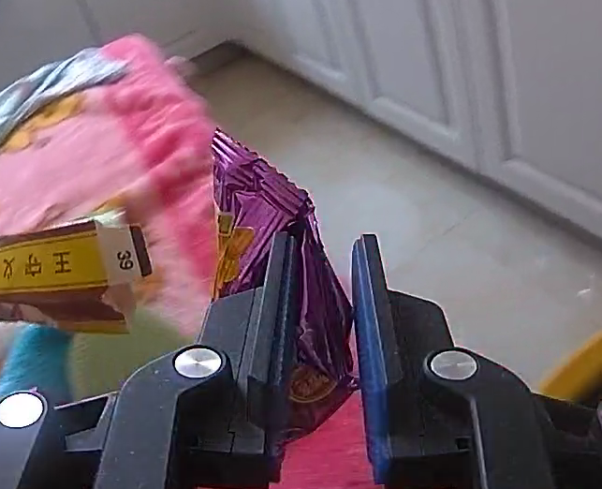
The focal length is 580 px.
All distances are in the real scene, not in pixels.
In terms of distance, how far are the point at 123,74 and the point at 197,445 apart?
0.72 meters

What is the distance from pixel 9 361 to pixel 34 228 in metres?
0.21

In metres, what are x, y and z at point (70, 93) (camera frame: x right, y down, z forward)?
(-0.314, -0.192, 0.714)

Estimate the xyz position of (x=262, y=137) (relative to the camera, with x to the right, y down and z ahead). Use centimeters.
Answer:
(-10.7, -29.6, 157.7)

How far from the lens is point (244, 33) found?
1.77 m

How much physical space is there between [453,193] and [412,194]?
0.09 m

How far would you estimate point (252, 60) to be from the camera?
1936 mm

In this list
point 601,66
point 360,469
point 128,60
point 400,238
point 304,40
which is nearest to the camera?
point 360,469

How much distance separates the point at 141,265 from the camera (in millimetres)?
166

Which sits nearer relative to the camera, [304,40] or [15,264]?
[15,264]

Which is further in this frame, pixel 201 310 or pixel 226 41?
pixel 226 41

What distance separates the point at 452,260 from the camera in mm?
1077

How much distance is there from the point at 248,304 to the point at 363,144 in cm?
134.4

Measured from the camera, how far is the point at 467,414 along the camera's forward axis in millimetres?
73

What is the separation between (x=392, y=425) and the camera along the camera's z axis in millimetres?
75

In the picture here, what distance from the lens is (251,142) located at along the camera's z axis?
157.9 centimetres

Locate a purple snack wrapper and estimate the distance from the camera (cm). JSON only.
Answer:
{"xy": [278, 236], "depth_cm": 12.0}

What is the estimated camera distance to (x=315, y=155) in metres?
1.45
